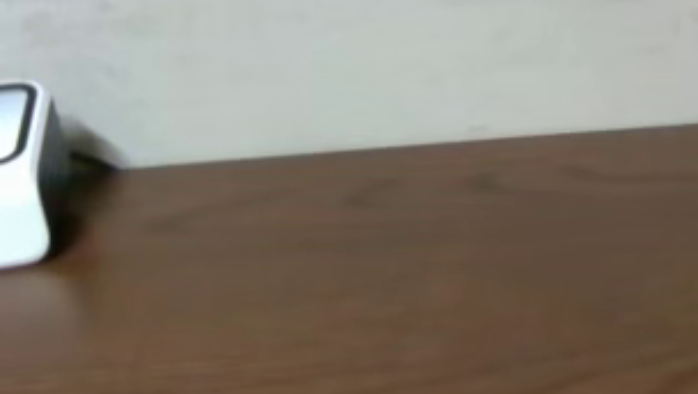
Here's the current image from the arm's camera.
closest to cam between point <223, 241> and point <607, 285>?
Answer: Point <607, 285>.
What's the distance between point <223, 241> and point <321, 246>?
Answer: 6.7 centimeters.
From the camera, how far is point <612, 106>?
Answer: 59.3 centimeters.
